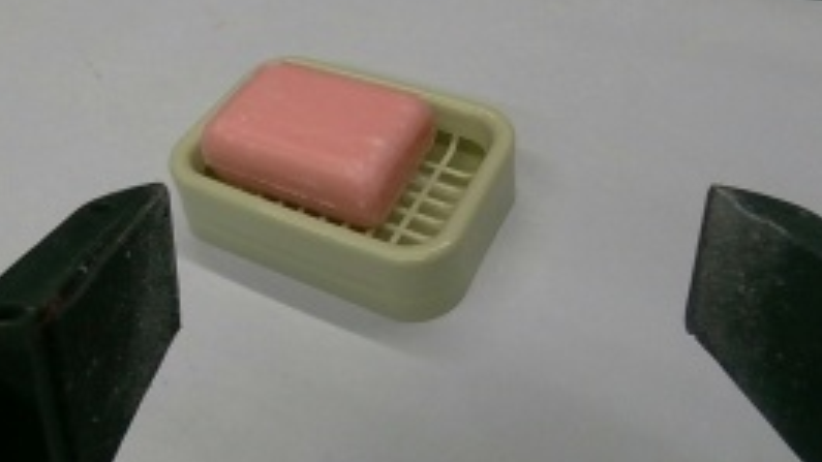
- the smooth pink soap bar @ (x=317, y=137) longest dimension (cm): 7.6
